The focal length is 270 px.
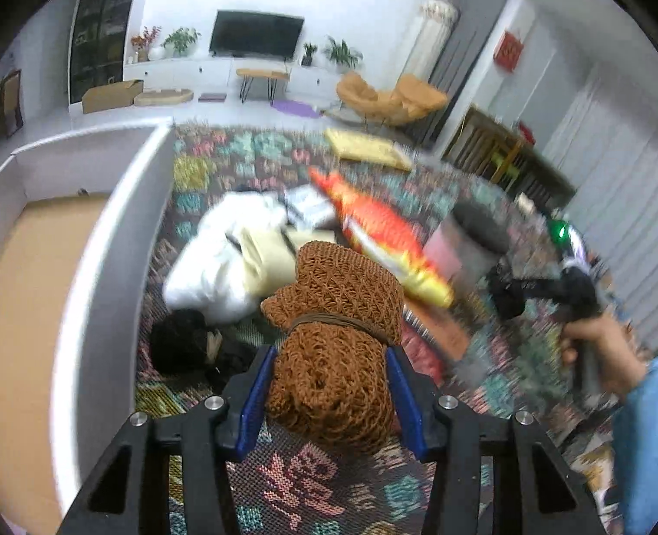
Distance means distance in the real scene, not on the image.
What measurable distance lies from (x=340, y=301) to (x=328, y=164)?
1.455 feet

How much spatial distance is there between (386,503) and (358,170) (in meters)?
0.56

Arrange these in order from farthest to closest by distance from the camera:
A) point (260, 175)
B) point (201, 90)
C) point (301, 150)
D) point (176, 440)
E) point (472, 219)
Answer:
point (201, 90) > point (301, 150) > point (260, 175) > point (472, 219) > point (176, 440)

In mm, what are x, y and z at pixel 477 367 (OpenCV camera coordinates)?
(197, 129, 297)

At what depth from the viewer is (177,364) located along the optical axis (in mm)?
175

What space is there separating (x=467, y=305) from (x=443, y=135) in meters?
2.92

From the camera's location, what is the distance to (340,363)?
108 millimetres

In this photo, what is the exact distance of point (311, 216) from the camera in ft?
1.15

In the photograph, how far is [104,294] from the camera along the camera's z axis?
0.13 m

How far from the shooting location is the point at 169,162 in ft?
0.93

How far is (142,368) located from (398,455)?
252 millimetres

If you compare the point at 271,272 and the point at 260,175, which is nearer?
the point at 271,272

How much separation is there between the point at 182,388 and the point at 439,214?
0.54 m

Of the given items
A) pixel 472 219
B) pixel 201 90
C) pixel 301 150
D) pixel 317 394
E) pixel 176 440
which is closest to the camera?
pixel 176 440

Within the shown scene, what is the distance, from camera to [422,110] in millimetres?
2036

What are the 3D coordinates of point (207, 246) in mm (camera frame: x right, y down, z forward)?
(-97, -18, 200)

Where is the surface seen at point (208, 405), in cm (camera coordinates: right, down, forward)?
(-3.7, 4.2, 6.8)

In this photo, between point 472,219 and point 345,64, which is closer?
point 472,219

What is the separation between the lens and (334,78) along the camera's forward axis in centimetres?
250.4

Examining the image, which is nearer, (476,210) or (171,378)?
(171,378)

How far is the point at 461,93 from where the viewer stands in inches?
87.42

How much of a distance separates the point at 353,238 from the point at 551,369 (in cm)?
43.7

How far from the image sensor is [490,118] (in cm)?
207.7
